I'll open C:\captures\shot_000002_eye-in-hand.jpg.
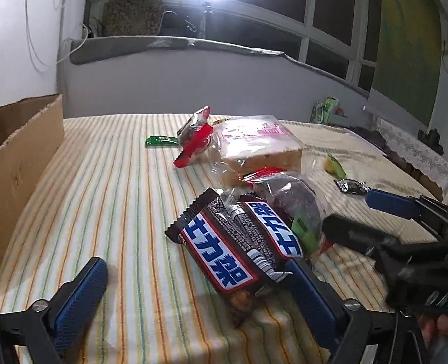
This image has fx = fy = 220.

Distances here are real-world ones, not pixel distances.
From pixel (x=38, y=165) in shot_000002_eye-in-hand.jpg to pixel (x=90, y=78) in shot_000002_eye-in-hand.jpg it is 63.6 cm.
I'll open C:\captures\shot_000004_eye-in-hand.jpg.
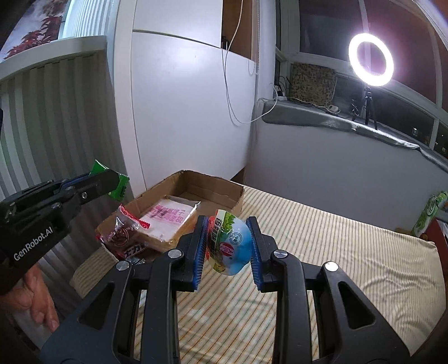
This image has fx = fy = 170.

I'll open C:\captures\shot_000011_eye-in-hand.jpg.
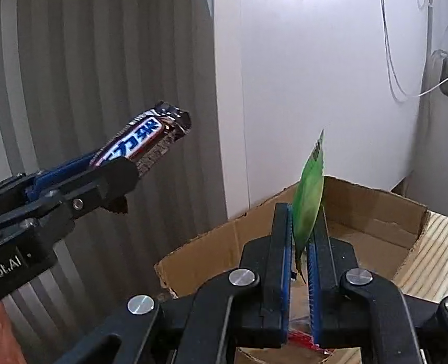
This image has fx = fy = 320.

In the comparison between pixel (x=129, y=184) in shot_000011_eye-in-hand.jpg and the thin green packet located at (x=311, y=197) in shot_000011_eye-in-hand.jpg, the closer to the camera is the thin green packet located at (x=311, y=197) in shot_000011_eye-in-hand.jpg.
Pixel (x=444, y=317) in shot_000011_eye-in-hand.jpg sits 5.8 cm from the camera.
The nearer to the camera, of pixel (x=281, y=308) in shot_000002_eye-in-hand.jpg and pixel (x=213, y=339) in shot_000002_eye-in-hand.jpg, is pixel (x=213, y=339) in shot_000002_eye-in-hand.jpg.
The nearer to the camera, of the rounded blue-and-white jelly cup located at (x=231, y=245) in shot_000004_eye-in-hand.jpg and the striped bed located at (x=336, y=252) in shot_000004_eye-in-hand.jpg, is the rounded blue-and-white jelly cup.
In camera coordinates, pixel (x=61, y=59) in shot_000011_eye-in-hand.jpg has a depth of 32.2 cm.
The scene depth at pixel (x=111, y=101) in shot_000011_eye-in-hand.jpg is 37.9 cm.
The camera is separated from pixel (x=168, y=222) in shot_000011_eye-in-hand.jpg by 48.9 cm.
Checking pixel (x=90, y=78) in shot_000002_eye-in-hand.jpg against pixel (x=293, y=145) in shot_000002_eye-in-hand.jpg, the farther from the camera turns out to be pixel (x=90, y=78) in shot_000002_eye-in-hand.jpg.
